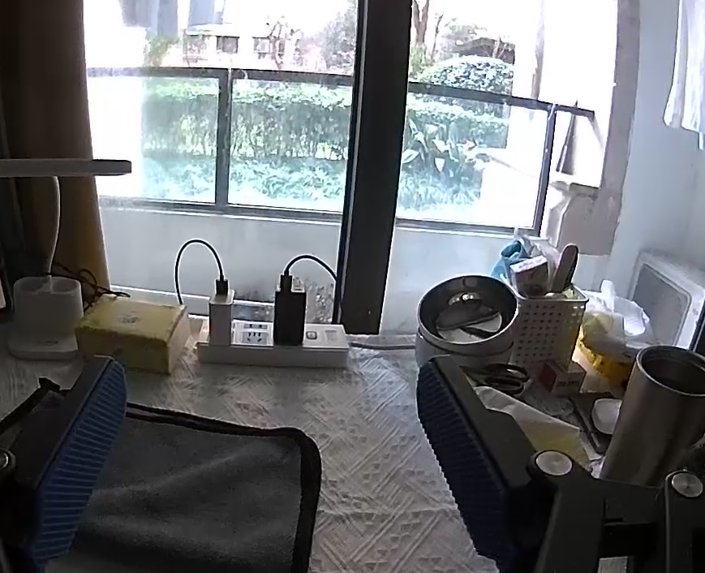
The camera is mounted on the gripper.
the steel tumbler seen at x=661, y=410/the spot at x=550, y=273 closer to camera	the steel tumbler seen at x=661, y=410
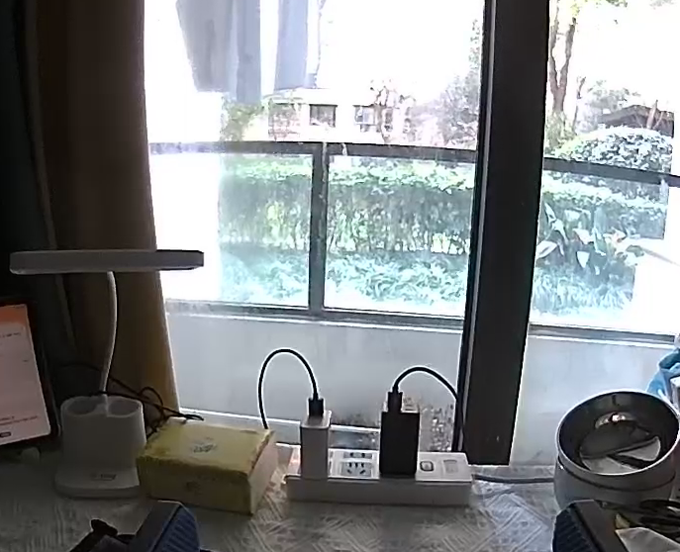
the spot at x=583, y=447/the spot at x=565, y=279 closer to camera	the spot at x=583, y=447
